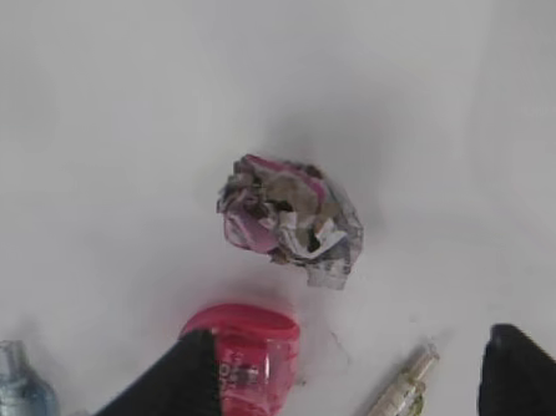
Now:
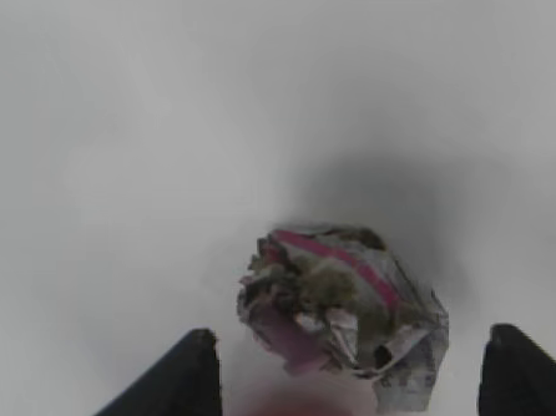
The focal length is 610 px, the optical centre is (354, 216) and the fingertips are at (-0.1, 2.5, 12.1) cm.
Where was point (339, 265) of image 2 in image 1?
[290, 173]
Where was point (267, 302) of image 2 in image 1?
[238, 200]
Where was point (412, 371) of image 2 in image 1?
[334, 262]
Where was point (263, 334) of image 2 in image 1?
[234, 221]
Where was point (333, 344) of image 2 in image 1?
[282, 242]
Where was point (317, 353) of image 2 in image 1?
[269, 238]
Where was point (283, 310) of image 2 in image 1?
[249, 210]
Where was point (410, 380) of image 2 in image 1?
[333, 267]
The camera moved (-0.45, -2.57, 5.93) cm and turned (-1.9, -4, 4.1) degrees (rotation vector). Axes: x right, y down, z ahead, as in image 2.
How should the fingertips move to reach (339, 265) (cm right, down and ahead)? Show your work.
Match in image 1: (290, 173)
Lens distortion: small
With the camera's turn undone = (290, 173) rotated by (1.9, 4, -4.1) degrees = (329, 156)
Shift in y = 156 - 265 = -109 px
Pixels from centre = 156 - 216 = -60 px
Depth = (focal length × move down - pixels from centre × move ahead) / shift = (610 × (-2.57) - (-60) × 5.93) / (-109) = (-1567.7 - (-355.8)) / (-109) = -1211.9 / (-109) = 11.1 cm
Right of the camera = (x - centre x) × depth / focal length = (339 - 354) × 11.1 / 610 = -0.3 cm
Down from the camera = (y - centre y) × depth / focal length = (265 - 216) × 11.1 / 610 = 0.9 cm
From the fingertips = (right, down, depth) - fingertips = (-0.3, 0.9, 11.1) - (-0.1, 2.5, 12.1) = (-0.2, -1.6, -1.0) cm
Would closing now pinch that exact spot? no
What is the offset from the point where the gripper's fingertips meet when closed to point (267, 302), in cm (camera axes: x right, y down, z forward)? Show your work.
Match in image 1: (238, 200)
Lens distortion: small
With the camera's turn undone = (238, 200) rotated by (1.9, 4, -4.1) degrees = (280, 187)
Shift in y = 187 - 302 = -115 px
Pixels from centre = 187 - 216 = -29 px
Depth = (focal length × move down - pixels from centre × move ahead) / shift = (610 × (-2.57) - (-29) × 5.93) / (-115) = (-1567.7 - (-171.97)) / (-115) = -1395.73 / (-115) = 12.1 cm
Right of the camera = (x - centre x) × depth / focal length = (267 - 354) × 12.1 / 610 = -1.7 cm
Down from the camera = (y - centre y) × depth / focal length = (302 - 216) × 12.1 / 610 = 1.7 cm
From the fingertips = (right, down, depth) - fingertips = (-1.7, 1.7, 12.1) - (-0.1, 2.5, 12.1) = (-1.6, -0.8, 0.0) cm
Would closing now pinch that exact spot? yes
